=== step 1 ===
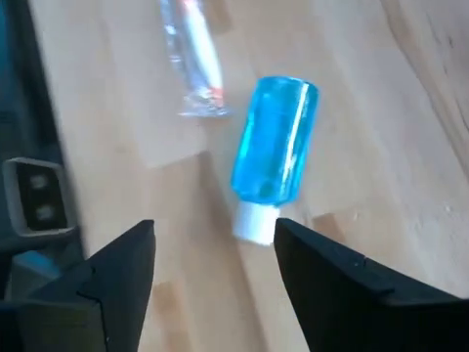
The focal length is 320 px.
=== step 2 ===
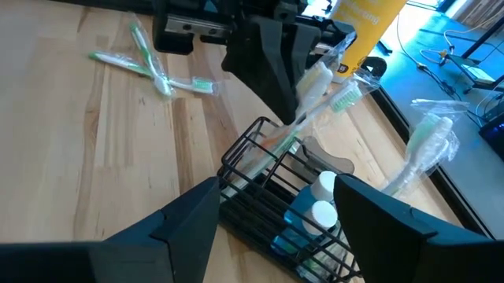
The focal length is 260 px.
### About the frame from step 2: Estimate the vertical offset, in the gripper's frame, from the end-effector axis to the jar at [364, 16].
4.0 inches up.

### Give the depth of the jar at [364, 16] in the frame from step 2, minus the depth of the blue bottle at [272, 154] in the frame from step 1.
10.0 inches.

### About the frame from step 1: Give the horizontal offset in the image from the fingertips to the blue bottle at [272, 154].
1.3 inches to the right.

